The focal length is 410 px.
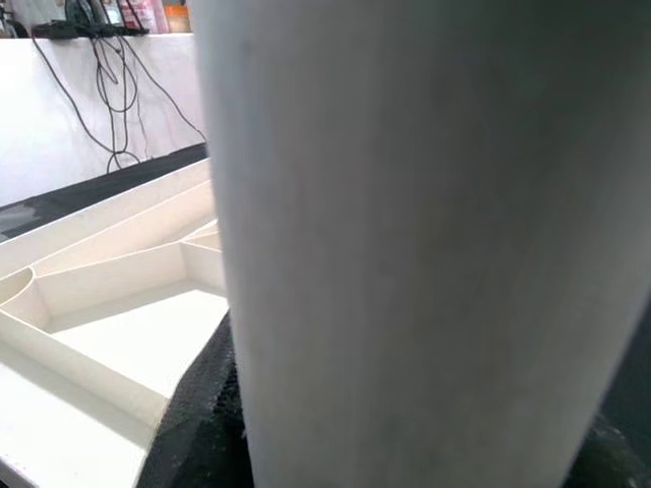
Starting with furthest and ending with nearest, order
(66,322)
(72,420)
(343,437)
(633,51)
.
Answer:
(66,322), (72,420), (343,437), (633,51)

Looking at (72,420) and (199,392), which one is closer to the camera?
(199,392)

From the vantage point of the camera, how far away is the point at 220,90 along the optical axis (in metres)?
0.05

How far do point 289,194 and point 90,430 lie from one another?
0.20 m

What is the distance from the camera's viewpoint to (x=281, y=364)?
0.190 feet

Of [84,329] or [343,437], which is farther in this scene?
[84,329]

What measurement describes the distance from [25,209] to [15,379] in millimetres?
284

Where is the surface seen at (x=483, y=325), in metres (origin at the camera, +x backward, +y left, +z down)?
(-0.049, -0.019, 0.010)

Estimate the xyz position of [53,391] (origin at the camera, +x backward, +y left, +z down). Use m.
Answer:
(-0.215, 0.144, 0.079)

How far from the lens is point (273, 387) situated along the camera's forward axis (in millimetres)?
60

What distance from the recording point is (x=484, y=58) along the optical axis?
0.04 m

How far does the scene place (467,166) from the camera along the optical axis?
0.139ft

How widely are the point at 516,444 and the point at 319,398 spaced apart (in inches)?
1.12

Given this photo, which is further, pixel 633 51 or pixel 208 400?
pixel 208 400

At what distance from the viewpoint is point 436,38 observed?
0.126 ft

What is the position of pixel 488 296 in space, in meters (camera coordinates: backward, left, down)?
(-0.048, -0.019, 0.007)

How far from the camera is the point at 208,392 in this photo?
0.07 m

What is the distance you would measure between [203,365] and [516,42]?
0.06 meters

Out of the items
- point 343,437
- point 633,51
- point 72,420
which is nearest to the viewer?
point 633,51

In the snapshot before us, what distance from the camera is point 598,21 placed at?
3.7cm

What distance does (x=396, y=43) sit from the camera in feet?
0.13

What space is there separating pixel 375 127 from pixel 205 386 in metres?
0.05
